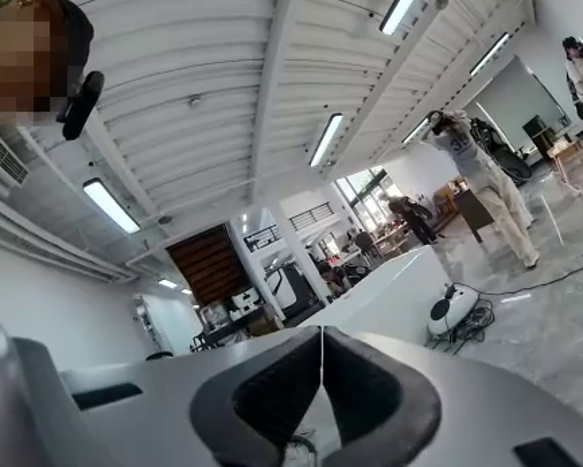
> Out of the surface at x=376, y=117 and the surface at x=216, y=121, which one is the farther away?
surface at x=376, y=117
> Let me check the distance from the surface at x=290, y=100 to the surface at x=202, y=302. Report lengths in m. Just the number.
4.84
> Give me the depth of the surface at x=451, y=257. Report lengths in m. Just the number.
2.41
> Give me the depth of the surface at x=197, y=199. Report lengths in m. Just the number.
3.02
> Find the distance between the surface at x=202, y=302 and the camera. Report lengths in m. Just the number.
4.94
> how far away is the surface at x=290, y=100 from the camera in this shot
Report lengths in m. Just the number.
2.37
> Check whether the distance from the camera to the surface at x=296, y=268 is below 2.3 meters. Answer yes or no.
no
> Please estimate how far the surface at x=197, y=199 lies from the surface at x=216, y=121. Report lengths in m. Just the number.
1.28
